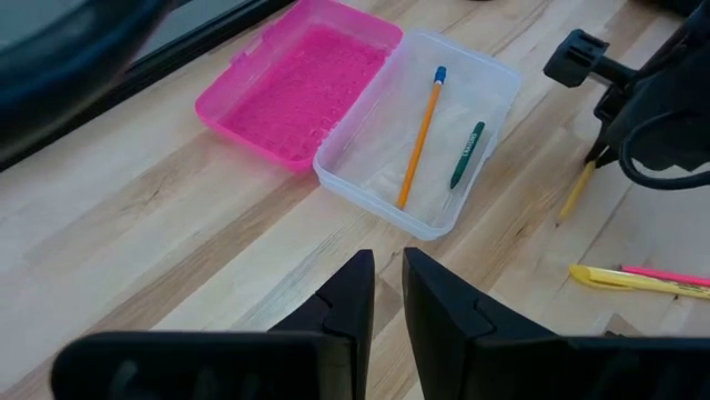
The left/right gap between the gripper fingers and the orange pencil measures 0.081 m to the right.
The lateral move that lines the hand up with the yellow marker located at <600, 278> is 0.197 m to the right.
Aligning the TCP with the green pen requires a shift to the right.
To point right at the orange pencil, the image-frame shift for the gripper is up.
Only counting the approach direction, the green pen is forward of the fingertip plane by 0.276 m.
